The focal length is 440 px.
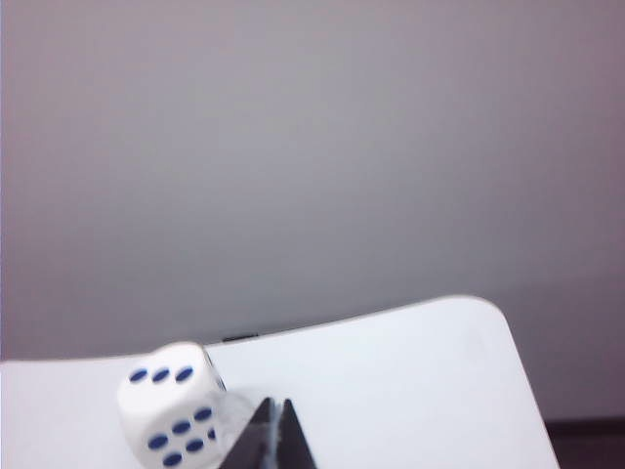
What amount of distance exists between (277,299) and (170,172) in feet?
1.109

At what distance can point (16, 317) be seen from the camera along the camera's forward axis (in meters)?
1.102

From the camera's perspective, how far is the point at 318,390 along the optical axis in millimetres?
436

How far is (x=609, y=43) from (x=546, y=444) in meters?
0.574

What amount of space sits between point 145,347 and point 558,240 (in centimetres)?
93.4

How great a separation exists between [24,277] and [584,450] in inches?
54.00

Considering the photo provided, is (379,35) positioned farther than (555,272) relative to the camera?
No

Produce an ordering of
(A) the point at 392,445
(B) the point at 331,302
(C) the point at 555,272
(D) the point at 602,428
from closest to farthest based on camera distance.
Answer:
(A) the point at 392,445 → (C) the point at 555,272 → (B) the point at 331,302 → (D) the point at 602,428

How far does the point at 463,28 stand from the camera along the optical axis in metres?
0.647

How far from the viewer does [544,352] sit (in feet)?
3.013

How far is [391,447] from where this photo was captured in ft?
1.181

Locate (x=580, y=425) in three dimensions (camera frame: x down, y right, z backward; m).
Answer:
(0.446, 0.608, -1.031)

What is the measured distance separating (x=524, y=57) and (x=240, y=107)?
447 mm

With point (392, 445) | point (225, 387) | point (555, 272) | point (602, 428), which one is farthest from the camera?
point (602, 428)

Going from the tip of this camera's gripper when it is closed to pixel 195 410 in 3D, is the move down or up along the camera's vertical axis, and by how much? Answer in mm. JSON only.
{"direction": "down", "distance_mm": 110}

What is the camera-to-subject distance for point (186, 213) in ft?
2.861

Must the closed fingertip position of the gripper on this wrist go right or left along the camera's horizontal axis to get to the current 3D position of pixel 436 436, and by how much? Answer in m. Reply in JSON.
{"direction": "right", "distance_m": 0.104}

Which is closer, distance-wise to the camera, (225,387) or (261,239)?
(225,387)

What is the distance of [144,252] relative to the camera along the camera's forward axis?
0.937 meters

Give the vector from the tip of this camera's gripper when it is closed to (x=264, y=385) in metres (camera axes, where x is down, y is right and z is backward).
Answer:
(0.121, -0.047, -0.367)

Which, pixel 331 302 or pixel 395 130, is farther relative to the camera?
pixel 331 302

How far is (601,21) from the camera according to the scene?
0.616 metres

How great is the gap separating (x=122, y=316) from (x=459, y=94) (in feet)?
2.840

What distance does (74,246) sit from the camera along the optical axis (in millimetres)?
956

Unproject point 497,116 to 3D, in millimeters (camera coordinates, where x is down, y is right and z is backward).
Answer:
(-182, 281, -699)

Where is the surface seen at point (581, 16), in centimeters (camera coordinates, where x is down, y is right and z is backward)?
(-30.1, 36.6, -61.7)

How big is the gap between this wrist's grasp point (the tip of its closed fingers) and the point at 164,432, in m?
0.317
